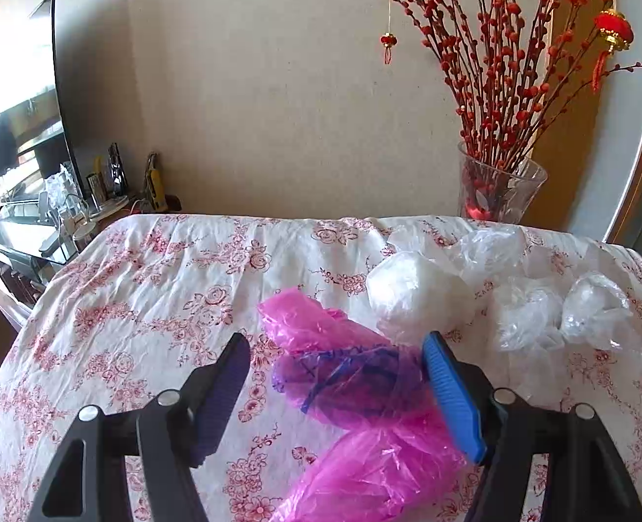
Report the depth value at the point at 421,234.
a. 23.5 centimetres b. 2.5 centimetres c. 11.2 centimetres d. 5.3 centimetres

a

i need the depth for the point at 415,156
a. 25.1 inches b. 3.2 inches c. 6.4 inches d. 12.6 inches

a

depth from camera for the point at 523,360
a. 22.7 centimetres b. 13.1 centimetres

b

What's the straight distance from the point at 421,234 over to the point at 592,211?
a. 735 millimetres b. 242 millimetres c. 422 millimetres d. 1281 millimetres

a

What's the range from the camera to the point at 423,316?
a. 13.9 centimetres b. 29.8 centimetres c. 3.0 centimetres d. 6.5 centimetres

a

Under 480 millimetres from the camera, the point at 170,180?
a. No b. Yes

a

